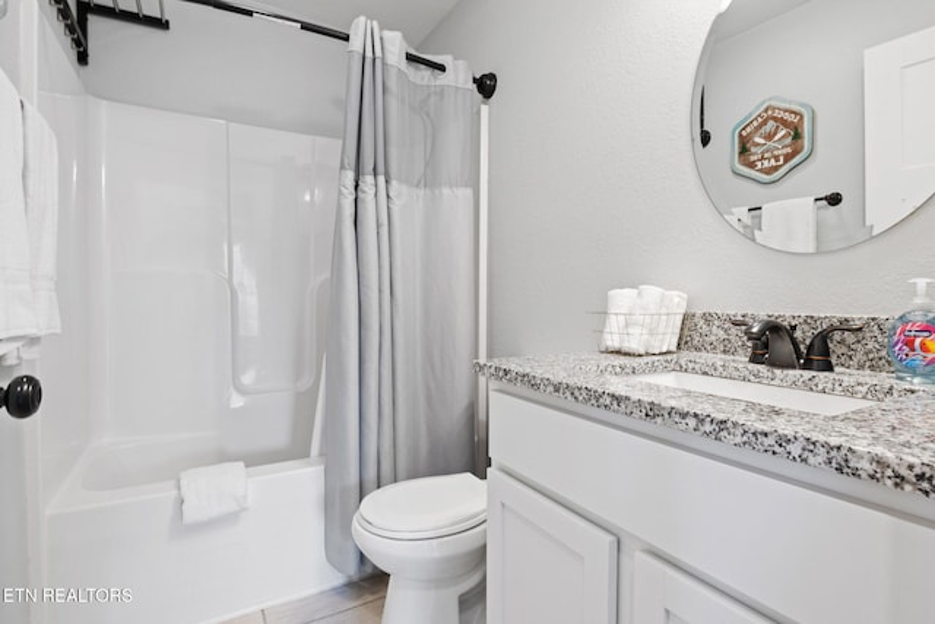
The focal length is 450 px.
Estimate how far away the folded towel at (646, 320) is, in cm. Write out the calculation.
Edge pixels: (647, 285), (639, 354)
Real size ≈ 16.9 cm
Size in pixels = √((647 − 639)² + (354 − 285)²) = 69 px
Distance from the camera = focal length × real size ÷ size in pixels = 450 × 16.9 ÷ 69 = 110.2 cm
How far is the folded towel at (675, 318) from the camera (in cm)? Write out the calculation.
Edge pixels: (678, 291), (671, 352)
Real size ≈ 15.2 cm
Size in pixels = √((678 − 671)² + (352 − 291)²) = 61 px
Distance from the camera = focal length × real size ÷ size in pixels = 450 × 15.2 ÷ 61 = 112.1 cm
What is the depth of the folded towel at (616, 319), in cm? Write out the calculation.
Edge pixels: (623, 288), (613, 351)
Real size ≈ 16.2 cm
Size in pixels = √((623 − 613)² + (351 − 288)²) = 64 px
Distance from the camera = focal length × real size ÷ size in pixels = 450 × 16.2 ÷ 64 = 113.9 cm
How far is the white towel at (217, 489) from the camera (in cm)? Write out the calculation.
Edge pixels: (179, 493), (247, 493)
Real size ≈ 21.4 cm
Size in pixels = 247 − 179 = 68 px
Distance from the camera = focal length × real size ÷ size in pixels = 450 × 21.4 ÷ 68 = 141.6 cm
